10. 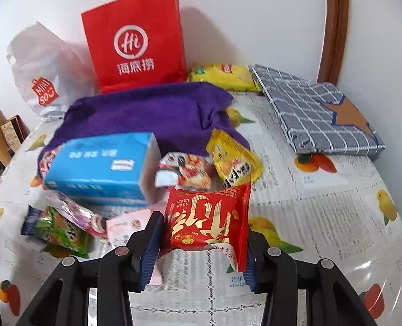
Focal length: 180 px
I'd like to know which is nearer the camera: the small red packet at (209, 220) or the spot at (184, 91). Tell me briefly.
The small red packet at (209, 220) is closer.
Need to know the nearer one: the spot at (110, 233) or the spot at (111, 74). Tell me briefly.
Pretty sure it's the spot at (110, 233).
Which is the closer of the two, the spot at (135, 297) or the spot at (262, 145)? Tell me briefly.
The spot at (135, 297).
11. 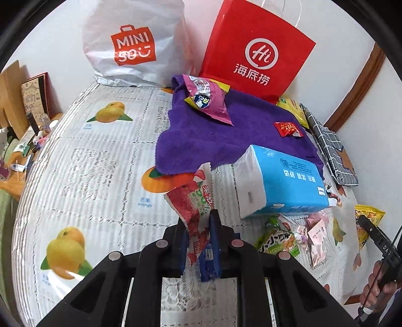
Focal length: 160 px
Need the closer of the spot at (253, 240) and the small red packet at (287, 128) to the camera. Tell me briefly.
The spot at (253, 240) is closer.
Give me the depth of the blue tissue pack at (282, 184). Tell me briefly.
I'd estimate 16.7 cm.
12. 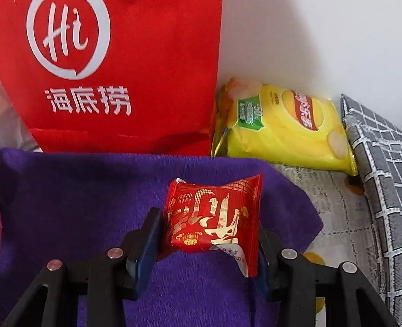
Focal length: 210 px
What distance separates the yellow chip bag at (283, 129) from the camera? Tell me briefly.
20.6 cm from the camera.
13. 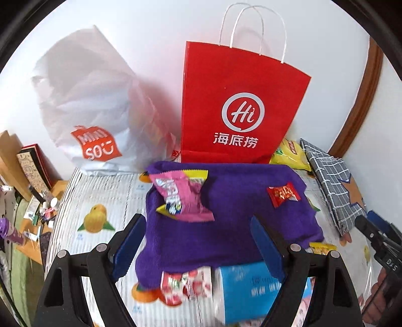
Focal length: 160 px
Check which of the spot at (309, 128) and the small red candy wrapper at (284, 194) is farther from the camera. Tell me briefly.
The spot at (309, 128), by depth.
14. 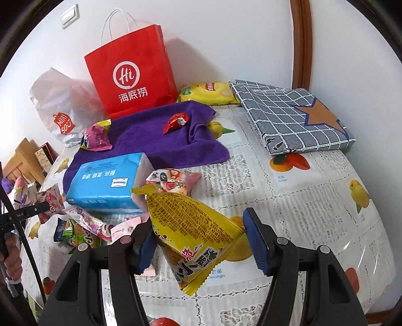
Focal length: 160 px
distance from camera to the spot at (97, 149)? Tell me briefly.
That's 33.2 cm.
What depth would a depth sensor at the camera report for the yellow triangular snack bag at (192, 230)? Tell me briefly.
Roughly 8.4 cm from the viewpoint.
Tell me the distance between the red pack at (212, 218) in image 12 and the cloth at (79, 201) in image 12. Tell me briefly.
approx 16.4 cm
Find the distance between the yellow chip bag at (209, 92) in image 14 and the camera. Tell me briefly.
41.3 cm, roughly.
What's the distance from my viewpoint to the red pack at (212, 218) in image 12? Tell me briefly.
About 9.0 cm.
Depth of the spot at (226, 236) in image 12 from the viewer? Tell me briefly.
About 8.4 cm.
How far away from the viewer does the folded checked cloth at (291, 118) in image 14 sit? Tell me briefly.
Roughly 31.4 cm from the viewpoint.
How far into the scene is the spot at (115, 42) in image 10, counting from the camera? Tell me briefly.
I'd estimate 32.7 cm.
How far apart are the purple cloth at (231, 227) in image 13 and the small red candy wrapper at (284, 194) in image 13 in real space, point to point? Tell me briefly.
~14.7 cm
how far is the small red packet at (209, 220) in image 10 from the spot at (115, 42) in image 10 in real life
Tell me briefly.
43.8 cm
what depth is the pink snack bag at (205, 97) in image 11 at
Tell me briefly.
Its depth is about 24.4 cm.
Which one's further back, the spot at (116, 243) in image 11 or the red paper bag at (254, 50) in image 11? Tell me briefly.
The red paper bag at (254, 50) in image 11 lies farther out.
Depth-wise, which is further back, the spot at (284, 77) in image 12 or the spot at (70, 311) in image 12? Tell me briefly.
The more distant is the spot at (284, 77) in image 12.
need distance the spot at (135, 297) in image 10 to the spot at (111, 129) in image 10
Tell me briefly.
Best guess: 31.0 cm.
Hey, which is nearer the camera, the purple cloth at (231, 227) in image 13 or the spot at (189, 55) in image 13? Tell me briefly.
The spot at (189, 55) in image 13 is closest.
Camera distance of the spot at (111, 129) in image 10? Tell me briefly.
Somewhere near 34.1 cm.
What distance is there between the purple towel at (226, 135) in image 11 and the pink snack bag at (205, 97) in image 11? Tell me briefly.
approx 7.7 cm
